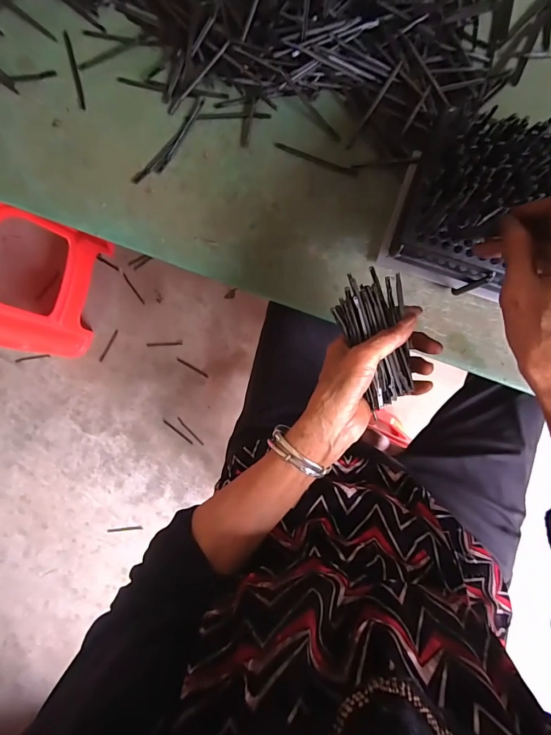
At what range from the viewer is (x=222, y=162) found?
17.84 inches

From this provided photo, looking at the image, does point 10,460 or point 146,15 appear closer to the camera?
point 146,15

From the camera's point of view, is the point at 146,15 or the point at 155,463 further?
the point at 155,463

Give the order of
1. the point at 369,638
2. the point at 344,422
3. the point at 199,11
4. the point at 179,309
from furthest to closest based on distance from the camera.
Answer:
the point at 179,309 → the point at 199,11 → the point at 344,422 → the point at 369,638

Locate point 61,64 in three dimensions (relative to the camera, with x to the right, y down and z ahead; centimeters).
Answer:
(-26.4, -37.2, 45.1)

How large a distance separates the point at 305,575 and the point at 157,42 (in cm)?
61.0

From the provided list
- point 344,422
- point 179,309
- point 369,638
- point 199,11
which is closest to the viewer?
point 369,638

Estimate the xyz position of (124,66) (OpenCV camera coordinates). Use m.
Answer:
(-0.186, -0.370, 0.451)

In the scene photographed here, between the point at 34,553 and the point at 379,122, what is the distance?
1.331m

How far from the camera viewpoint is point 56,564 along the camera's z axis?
1.073 meters

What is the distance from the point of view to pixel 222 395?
1.058 metres

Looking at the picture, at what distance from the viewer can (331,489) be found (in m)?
0.398

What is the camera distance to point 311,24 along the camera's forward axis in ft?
1.389

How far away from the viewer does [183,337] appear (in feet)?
3.444

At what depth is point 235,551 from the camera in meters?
0.324

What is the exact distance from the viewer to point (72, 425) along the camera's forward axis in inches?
41.50

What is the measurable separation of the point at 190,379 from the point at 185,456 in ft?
0.747

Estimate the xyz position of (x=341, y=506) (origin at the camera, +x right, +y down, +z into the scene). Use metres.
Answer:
(0.070, 0.147, 0.389)

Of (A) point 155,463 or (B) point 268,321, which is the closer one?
(B) point 268,321

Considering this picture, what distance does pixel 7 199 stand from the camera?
1.496ft

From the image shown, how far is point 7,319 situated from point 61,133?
0.512 metres

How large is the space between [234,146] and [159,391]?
740mm

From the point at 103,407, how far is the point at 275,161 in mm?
857
